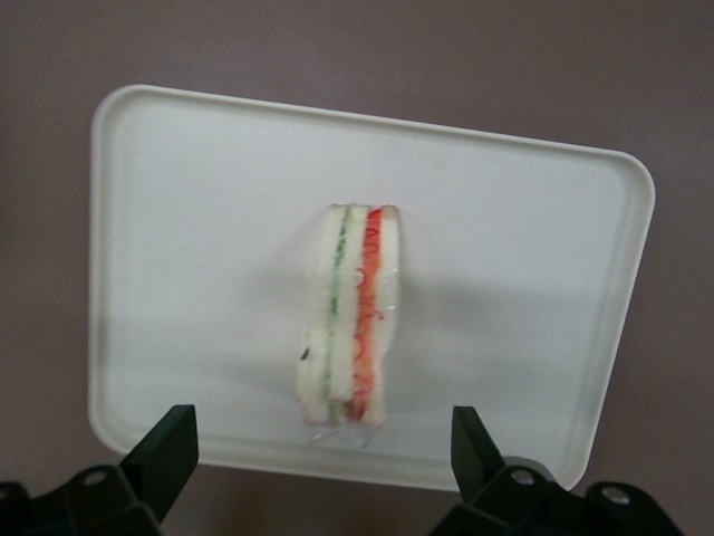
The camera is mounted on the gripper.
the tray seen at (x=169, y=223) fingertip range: 20.7 cm
